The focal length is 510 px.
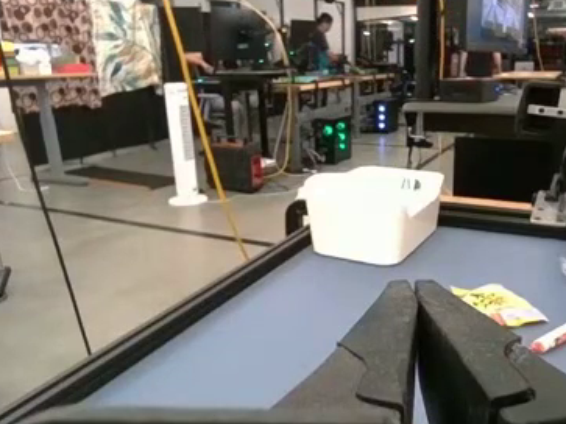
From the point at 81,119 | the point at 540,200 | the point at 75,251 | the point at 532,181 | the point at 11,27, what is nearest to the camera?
the point at 540,200

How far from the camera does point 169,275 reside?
9.297ft

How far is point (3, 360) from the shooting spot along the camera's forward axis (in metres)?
2.126

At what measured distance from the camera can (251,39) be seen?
15.244 ft

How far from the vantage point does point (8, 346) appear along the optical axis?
222.0 centimetres

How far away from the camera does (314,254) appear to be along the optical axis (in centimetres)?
66.7

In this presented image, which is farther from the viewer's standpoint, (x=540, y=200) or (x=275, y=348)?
(x=540, y=200)

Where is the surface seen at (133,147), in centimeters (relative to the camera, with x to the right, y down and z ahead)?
(-166.9, -73.4, 614.2)

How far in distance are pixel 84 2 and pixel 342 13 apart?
8.525ft

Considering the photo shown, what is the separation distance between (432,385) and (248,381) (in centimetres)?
34.4

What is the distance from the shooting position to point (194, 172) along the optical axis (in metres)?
4.247

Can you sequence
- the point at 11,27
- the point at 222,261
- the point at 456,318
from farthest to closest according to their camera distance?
the point at 11,27 → the point at 222,261 → the point at 456,318

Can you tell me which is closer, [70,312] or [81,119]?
[70,312]

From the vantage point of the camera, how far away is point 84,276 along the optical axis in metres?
2.895

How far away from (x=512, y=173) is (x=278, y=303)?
0.932 meters

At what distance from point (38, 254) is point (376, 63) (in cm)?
388.3

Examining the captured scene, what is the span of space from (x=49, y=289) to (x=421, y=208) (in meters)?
2.555

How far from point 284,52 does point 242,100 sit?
0.593 metres

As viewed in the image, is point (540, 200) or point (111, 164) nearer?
point (540, 200)

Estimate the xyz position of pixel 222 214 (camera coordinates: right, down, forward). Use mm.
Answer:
(-430, 20, 3873)

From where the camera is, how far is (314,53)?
5.203 m

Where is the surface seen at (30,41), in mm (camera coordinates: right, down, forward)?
(-2254, -1548, 5039)

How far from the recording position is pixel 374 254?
2.006ft
